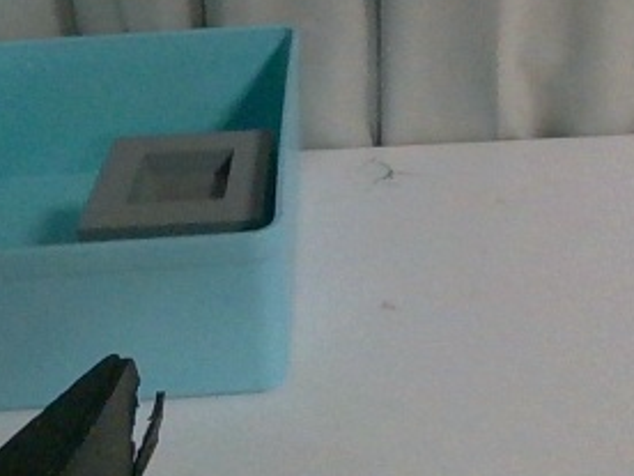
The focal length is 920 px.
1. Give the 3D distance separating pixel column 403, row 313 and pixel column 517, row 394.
0.085 meters
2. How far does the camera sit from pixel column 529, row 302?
0.510 meters
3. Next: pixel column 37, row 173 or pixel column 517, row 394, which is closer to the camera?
pixel column 517, row 394
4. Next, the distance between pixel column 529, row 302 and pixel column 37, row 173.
0.355 meters
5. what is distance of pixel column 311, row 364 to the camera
0.488 meters
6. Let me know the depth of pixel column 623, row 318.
0.494 meters
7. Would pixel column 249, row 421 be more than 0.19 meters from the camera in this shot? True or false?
true
